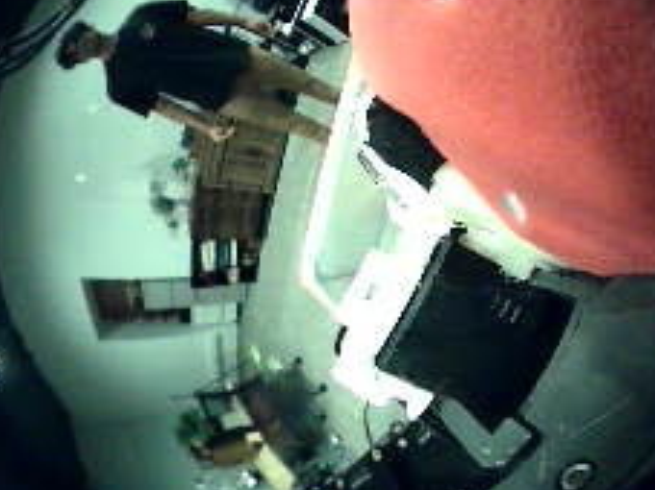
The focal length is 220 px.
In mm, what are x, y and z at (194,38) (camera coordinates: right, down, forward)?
(-685, -938, 648)

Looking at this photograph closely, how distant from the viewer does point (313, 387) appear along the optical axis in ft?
6.784

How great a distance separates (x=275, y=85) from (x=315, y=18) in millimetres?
939

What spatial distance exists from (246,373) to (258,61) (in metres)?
4.002

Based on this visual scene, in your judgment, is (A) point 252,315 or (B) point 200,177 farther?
(A) point 252,315

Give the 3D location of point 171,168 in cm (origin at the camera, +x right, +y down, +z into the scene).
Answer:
(-158.4, -68.8, 183.6)

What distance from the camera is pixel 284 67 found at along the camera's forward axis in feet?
3.289

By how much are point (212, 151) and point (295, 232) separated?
1112 mm

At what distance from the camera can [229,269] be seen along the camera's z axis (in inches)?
99.45

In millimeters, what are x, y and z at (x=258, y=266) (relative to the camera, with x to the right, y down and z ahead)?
(-872, 289, 2744)

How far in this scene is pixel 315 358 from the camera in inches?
78.25

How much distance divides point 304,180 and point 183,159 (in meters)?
1.278

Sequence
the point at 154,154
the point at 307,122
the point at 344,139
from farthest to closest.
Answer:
1. the point at 154,154
2. the point at 307,122
3. the point at 344,139

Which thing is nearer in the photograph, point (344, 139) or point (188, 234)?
point (344, 139)

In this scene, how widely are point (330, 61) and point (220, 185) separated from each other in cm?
163.0

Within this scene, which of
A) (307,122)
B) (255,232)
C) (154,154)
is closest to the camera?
(307,122)

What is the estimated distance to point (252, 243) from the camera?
8.487ft

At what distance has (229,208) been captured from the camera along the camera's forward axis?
2184mm

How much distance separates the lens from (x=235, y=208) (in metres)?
2.221

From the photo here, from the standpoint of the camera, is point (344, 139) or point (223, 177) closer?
point (344, 139)

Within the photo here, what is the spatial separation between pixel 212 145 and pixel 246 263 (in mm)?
1429

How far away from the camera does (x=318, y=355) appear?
1951 millimetres

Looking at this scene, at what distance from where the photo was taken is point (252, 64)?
0.887m
